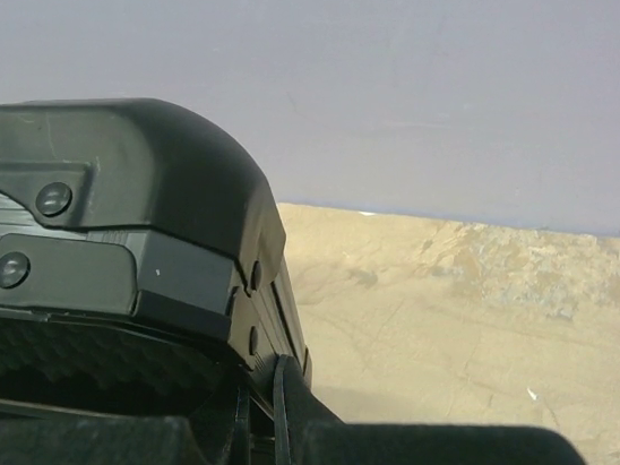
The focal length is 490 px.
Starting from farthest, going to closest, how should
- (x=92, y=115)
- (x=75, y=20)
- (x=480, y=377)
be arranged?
(x=75, y=20), (x=480, y=377), (x=92, y=115)

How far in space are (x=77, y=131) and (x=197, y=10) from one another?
11.13 inches

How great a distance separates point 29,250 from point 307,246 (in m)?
0.33

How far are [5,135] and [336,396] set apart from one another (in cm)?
27.6

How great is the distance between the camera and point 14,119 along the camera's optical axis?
86 mm

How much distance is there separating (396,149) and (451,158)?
0.136 ft

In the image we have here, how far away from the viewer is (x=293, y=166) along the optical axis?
415 mm

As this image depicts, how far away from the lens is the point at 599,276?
1.231 ft

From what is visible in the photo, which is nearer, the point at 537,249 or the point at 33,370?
the point at 33,370

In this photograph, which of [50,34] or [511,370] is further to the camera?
[50,34]

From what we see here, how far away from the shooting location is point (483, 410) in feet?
1.02

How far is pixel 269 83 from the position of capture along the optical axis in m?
0.36

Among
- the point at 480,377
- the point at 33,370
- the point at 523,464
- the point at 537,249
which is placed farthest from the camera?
the point at 537,249

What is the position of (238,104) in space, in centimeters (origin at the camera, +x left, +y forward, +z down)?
(5.7, 38.1, -9.9)

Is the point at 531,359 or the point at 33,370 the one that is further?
the point at 531,359

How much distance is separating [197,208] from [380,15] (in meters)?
0.27

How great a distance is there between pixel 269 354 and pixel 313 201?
0.32 meters

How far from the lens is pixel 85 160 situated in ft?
0.27

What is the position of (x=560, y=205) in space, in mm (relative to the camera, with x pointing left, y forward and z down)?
(-191, 392, -21)

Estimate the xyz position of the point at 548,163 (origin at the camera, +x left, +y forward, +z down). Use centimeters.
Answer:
(-17.1, 36.9, -4.9)

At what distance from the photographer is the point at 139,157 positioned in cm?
8.3

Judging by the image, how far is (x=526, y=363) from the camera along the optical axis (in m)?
0.33

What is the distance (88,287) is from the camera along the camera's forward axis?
0.07 metres
